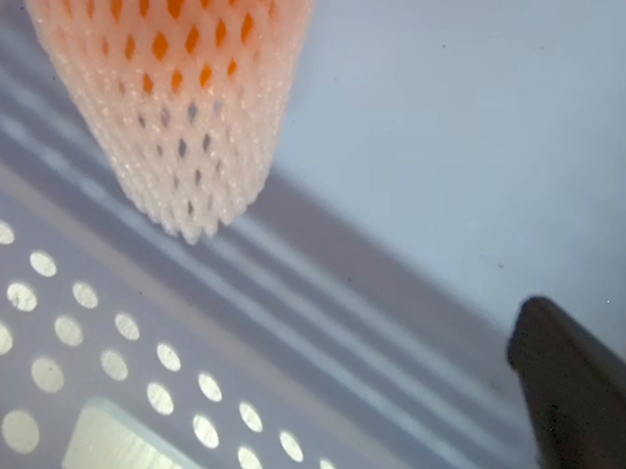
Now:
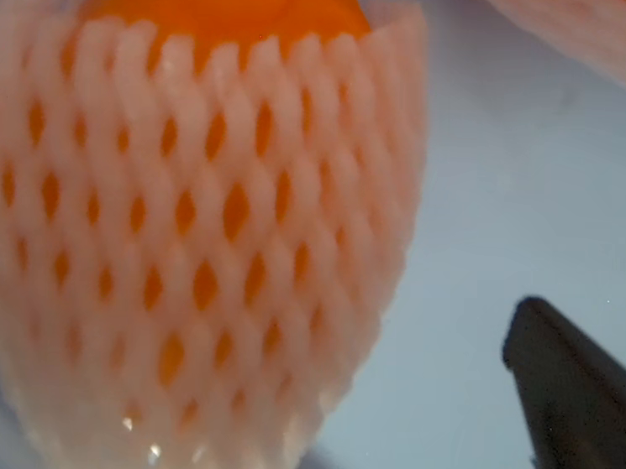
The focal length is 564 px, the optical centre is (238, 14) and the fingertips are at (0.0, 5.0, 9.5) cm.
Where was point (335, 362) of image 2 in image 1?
[277, 5]
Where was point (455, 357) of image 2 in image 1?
[379, 84]
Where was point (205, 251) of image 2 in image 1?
out of view
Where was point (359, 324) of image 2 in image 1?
out of view
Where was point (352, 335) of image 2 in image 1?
out of view
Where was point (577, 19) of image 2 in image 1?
out of view
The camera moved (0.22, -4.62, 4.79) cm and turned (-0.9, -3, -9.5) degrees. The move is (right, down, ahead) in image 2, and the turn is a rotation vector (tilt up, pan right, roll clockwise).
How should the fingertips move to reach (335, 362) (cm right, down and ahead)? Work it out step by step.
In image 1: (277, 5)
Lens distortion: small
Corrected for the turn = (277, 5) rotated by (0.9, 3, 9.5) degrees = (308, 5)
Shift in y = 5 - 362 = -357 px
Pixels from centre = 5 - 14 = -9 px
Depth = (focal length × move down - pixels from centre × move ahead) / shift = (564 × (-4.62) - (-9) × 4.79) / (-357) = (-2605.68 - (-43.11)) / (-357) = -2562.57 / (-357) = 7.2 cm
Right of the camera ≈ 1.2 cm
Down from the camera ≈ 4.2 cm
From the fingertips = (right, down, depth) - fingertips = (1.2, 4.2, 7.2) - (0.0, 5.0, 9.5) = (1.2, -0.8, -2.3) cm
Between the fingers? no
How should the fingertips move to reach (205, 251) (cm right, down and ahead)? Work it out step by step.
In image 1: out of view, so can't triangulate
Depth by eye ≈ 7.0 cm
Right of the camera ≈ -0.4 cm
Down from the camera ≈ 2.7 cm
From the fingertips = (right, down, depth) - fingertips = (-0.4, 2.7, 7.0) - (0.0, 5.0, 9.5) = (-0.4, -2.3, -2.5) cm
Between the fingers? no
